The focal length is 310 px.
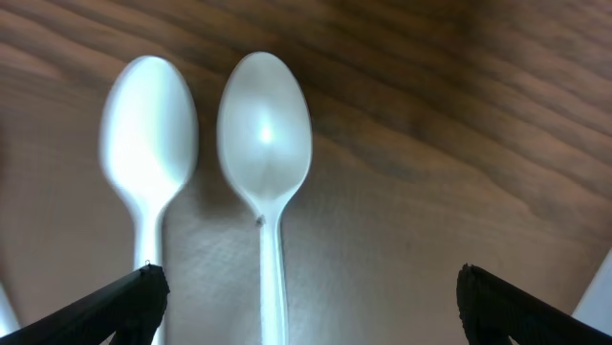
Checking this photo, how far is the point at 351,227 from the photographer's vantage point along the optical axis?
0.149 m

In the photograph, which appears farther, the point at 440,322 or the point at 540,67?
the point at 440,322

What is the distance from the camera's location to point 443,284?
0.520ft

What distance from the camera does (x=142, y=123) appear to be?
0.415 feet

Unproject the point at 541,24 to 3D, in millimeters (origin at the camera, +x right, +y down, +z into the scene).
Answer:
(104, -66, 136)

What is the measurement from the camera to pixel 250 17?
0.417 ft

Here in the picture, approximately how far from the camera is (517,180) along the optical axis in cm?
15.0

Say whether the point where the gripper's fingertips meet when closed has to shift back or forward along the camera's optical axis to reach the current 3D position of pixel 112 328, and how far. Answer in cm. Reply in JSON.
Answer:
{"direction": "back", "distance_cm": 2.2}

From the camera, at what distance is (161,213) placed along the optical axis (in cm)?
13.8

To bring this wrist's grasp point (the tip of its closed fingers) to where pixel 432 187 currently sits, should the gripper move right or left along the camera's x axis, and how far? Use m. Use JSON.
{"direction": "right", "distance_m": 0.060}

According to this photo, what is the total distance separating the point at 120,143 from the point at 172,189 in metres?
0.028

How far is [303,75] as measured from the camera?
13.3cm

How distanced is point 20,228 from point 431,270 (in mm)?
194

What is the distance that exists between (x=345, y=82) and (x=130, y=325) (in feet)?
0.378

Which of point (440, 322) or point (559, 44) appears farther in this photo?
point (440, 322)

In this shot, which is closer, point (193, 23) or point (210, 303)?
point (193, 23)

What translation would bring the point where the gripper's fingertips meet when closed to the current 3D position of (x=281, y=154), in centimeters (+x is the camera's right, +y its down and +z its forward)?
(-1.0, -4.1, 3.3)

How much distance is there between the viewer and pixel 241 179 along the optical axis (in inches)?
5.12

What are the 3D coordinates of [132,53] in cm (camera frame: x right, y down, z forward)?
(-7.2, -4.9, 12.7)

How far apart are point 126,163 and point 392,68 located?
0.395 feet

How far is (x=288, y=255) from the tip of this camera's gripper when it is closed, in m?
0.055

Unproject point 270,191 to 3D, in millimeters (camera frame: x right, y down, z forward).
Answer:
(-16, 8, 133)

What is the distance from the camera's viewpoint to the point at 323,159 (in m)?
0.141

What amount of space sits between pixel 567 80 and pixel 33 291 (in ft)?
0.876
